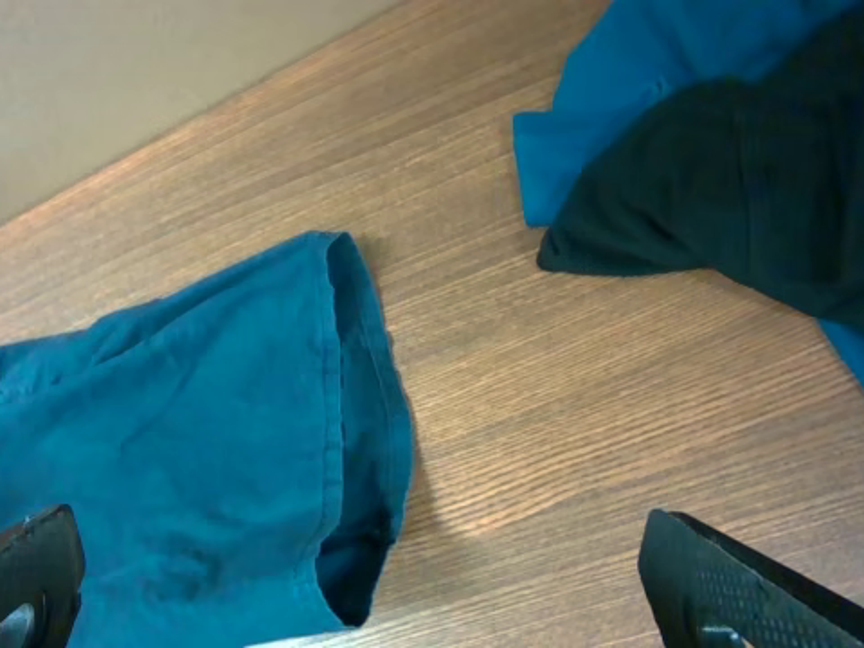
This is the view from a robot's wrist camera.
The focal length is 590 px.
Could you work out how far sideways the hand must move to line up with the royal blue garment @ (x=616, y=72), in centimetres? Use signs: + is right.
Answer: 14.9
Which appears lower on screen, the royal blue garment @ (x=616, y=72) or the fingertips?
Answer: the fingertips
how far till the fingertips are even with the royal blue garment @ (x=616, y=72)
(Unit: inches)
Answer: 12.7
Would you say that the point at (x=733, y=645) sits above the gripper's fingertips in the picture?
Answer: no
